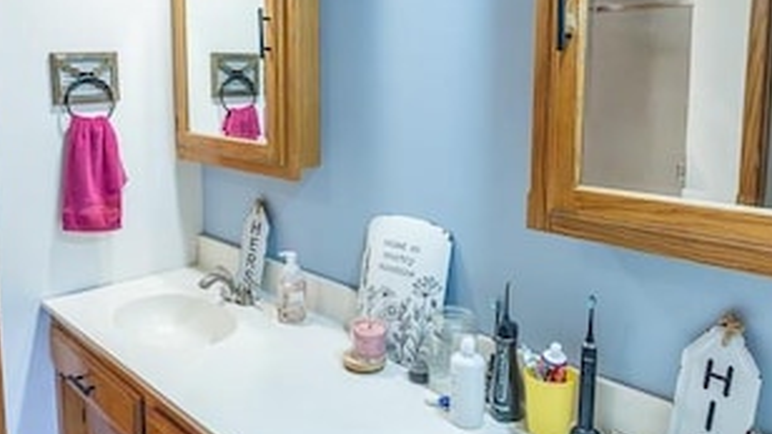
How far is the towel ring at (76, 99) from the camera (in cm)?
192.7
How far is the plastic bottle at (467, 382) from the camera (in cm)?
122.6
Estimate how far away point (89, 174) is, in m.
1.918
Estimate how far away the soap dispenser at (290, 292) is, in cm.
174.8
